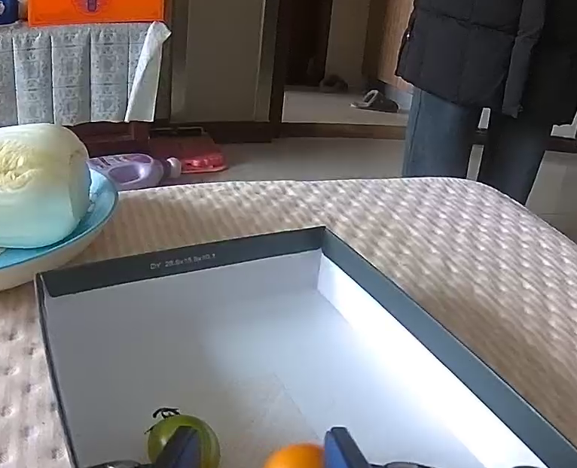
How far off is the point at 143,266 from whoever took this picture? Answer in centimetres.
It's roughly 29.7 centimetres from the lens.
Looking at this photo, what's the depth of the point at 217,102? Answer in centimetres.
It's roughly 213.5 centimetres from the lens.
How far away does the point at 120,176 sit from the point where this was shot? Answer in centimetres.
The camera is 161.4 centimetres from the point at 120,176.
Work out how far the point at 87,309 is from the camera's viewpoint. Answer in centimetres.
Estimated at 28.3 centimetres.
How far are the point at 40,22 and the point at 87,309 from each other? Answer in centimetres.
approx 148.9 centimetres
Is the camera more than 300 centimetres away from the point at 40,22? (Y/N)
N
